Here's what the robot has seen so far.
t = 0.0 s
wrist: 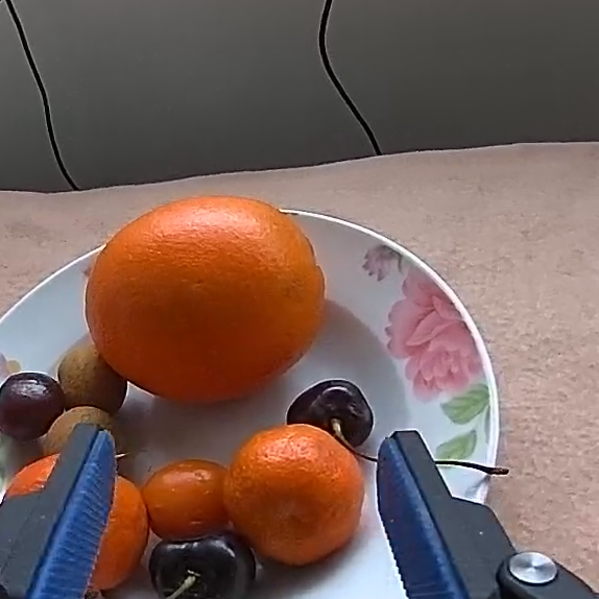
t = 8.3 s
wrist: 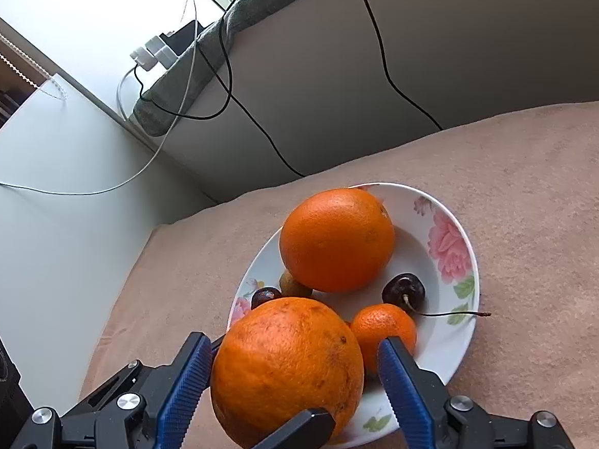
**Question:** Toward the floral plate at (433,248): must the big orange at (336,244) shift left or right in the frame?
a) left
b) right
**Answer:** b

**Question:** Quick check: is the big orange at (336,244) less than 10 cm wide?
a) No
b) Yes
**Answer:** b

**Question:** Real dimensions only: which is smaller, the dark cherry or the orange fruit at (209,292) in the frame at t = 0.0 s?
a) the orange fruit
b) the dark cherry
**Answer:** b

